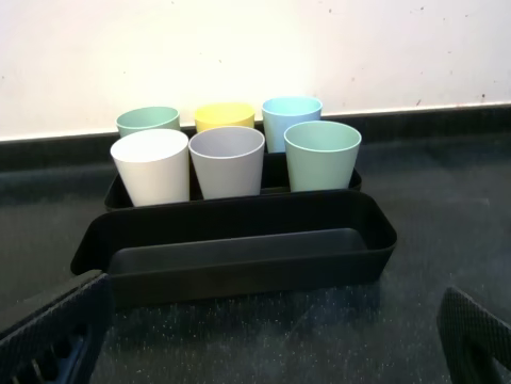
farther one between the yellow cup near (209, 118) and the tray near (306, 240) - the yellow cup
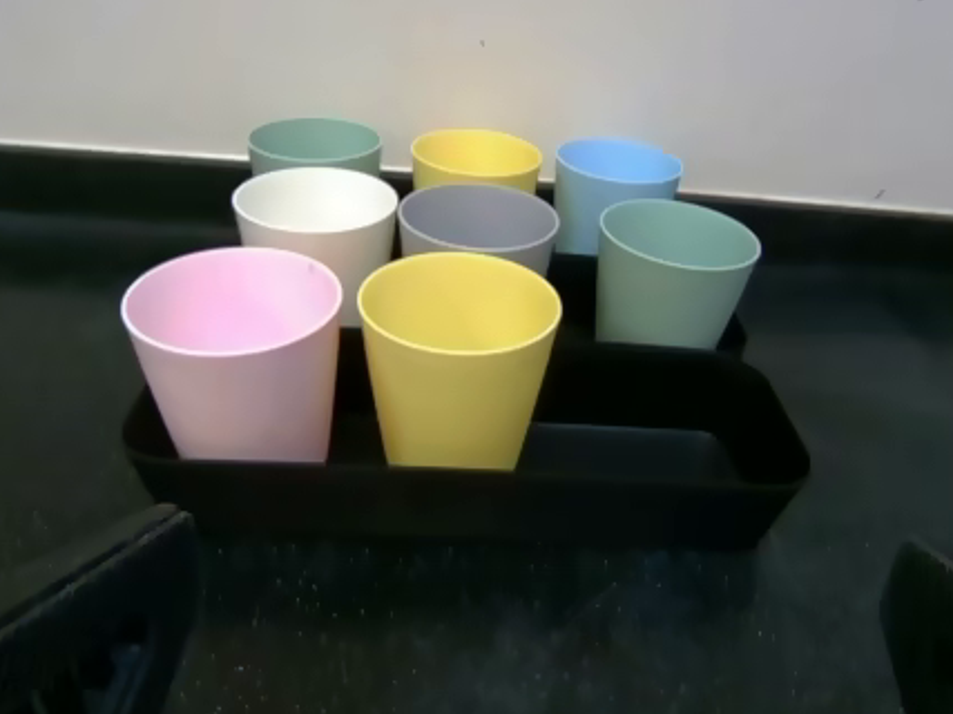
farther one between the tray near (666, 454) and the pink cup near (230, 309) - the tray
